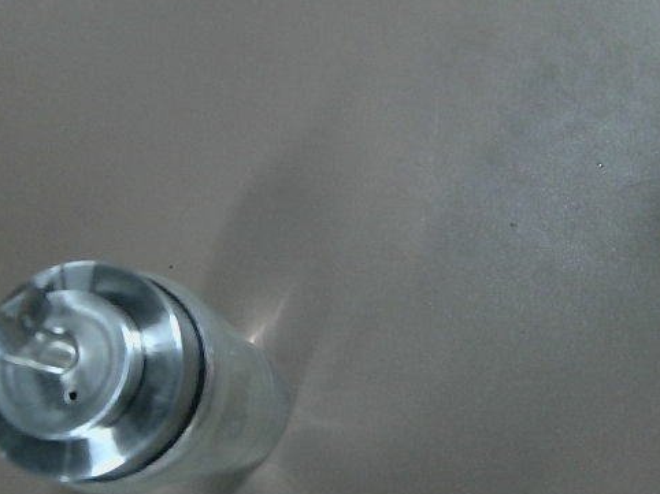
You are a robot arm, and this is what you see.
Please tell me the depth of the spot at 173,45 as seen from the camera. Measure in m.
Approx. 0.360 m
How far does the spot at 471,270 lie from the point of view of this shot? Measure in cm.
Approx. 31.3 cm
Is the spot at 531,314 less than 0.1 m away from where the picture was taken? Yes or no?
No
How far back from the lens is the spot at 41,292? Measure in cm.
Approx. 14.2 cm
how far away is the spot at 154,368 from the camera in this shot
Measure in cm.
Approx. 14.4 cm
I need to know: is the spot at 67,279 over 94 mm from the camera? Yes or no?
Yes
